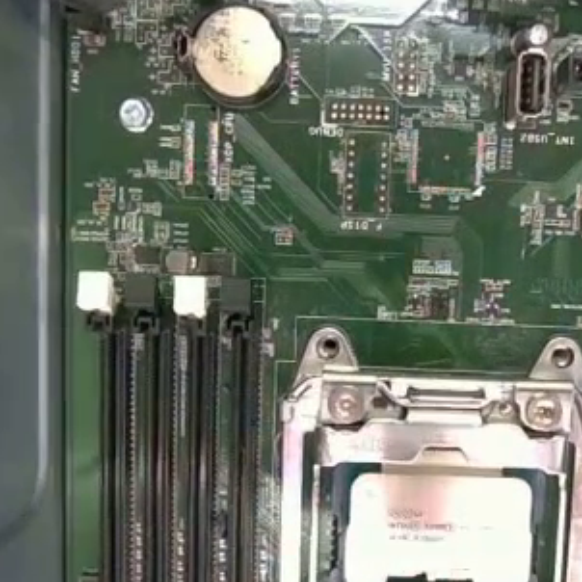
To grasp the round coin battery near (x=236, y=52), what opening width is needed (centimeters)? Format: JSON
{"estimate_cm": 2.2}
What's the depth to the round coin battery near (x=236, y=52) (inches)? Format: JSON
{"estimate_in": 6.8}
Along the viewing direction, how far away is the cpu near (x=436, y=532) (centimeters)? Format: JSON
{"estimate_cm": 18.3}
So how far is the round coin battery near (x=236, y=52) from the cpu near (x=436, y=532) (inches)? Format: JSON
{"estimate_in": 4.8}
